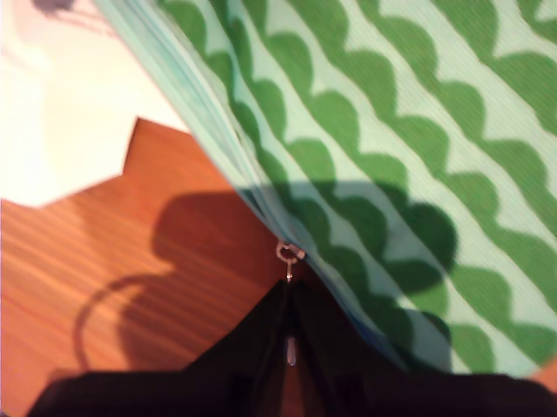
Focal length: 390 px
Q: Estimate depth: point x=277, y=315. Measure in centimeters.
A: 10.3 centimeters
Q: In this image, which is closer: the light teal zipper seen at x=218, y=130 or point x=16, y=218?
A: The light teal zipper seen at x=218, y=130
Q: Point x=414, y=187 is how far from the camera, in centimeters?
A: 11.8 centimeters
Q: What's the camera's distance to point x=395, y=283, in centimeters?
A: 12.1 centimeters
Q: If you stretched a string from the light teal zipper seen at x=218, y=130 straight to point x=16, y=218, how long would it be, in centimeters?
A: 9.2 centimeters
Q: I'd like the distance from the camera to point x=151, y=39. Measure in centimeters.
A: 12.5 centimeters
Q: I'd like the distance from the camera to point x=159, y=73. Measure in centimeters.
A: 12.6 centimeters
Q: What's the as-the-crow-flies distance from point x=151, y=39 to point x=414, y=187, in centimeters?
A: 9.4 centimeters
